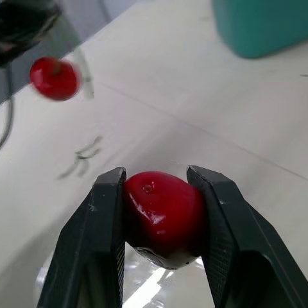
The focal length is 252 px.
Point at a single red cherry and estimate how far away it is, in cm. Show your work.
Pixel: (163, 211)
Endpoints: (165, 173), (165, 268)
Size in the image = 268 - 173 = 95 px
Real size ≈ 3.0 cm
Depth = focal length * real size / size in the image = 252 * 3.0 / 95 = 8.0 cm
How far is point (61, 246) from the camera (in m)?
0.061
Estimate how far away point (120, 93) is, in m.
0.499
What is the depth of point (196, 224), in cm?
7.2
